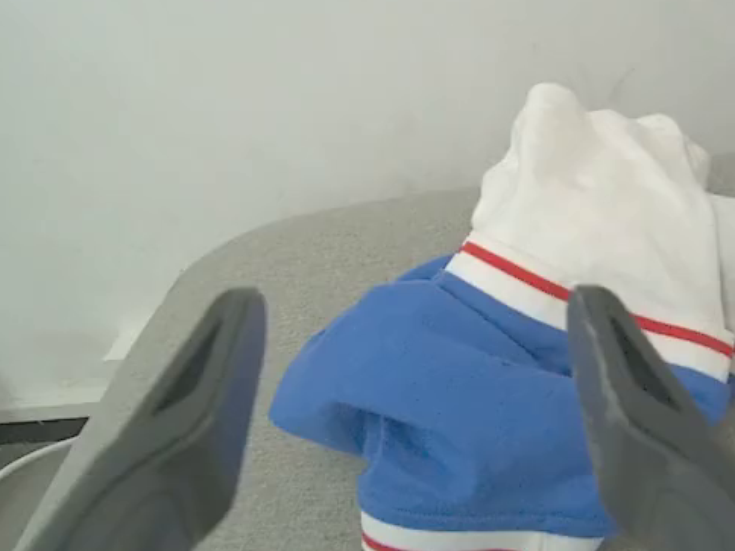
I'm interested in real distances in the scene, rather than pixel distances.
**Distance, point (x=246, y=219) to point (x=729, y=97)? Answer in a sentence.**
Measured in 3D, the distance from point (x=246, y=219) to point (x=729, y=97) is 45.4 cm.

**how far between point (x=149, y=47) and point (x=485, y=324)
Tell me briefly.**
The estimated distance from point (x=485, y=324) to point (x=149, y=47) is 48.7 cm.

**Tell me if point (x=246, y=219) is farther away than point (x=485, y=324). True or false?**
true

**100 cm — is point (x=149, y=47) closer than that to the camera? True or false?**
true

